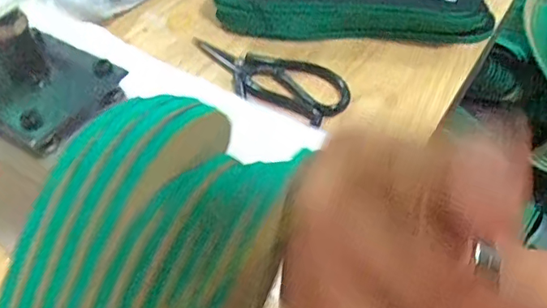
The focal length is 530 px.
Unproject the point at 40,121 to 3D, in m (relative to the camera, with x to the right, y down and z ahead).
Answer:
(-0.141, -0.019, 0.320)

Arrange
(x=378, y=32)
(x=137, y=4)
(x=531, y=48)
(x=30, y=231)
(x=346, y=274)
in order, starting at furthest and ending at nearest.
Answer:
(x=531, y=48), (x=137, y=4), (x=378, y=32), (x=346, y=274), (x=30, y=231)

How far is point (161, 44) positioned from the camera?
1.911 feet

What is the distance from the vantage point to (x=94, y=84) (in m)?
0.345

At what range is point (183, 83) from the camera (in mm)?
516

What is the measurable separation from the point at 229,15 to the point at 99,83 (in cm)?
25.0

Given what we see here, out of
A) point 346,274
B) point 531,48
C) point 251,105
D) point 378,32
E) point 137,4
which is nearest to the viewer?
point 346,274

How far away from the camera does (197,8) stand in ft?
1.999

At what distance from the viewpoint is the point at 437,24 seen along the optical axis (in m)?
0.523

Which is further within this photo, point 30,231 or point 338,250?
point 338,250

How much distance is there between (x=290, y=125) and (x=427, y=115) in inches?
5.20

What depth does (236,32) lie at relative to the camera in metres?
0.569

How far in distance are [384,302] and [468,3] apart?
0.434 metres

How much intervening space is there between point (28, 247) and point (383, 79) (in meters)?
0.422

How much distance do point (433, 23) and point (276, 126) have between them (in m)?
0.195

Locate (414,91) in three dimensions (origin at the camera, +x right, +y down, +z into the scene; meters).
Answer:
(0.132, -0.058, 0.498)

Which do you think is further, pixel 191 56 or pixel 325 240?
pixel 191 56

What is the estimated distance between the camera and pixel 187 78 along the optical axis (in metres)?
0.516

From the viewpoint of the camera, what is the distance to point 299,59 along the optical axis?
0.520m

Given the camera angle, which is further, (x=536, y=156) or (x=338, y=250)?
(x=536, y=156)

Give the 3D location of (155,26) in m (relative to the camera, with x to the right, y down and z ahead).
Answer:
(-0.134, -0.145, 0.601)

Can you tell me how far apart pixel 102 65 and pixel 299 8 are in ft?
0.839

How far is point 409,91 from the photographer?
1.644ft
